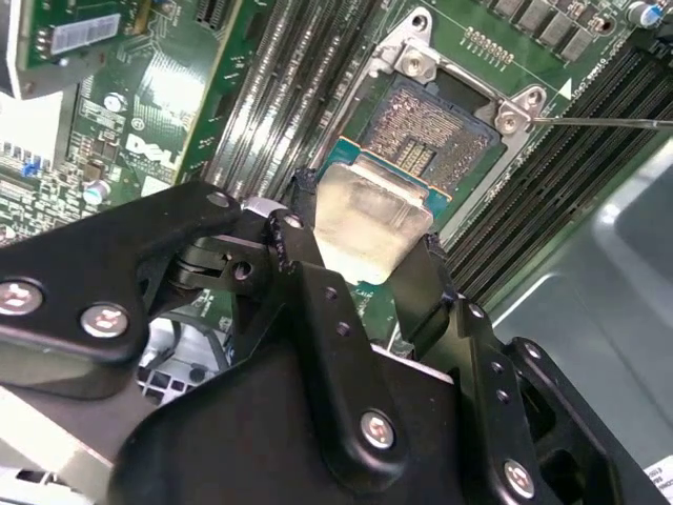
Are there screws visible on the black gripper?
Yes, several silver screws are visible on the black gripper.
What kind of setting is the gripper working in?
It is working over a circuit board inside a computer or server.
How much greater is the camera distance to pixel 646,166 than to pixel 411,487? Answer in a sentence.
Pixel 646,166 is 11.8 cm farther back.
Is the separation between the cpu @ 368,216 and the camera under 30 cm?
yes
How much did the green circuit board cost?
The photo can't show its price.
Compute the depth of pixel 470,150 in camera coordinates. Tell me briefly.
Looks like 17.7 cm.
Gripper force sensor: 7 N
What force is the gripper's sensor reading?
7 N
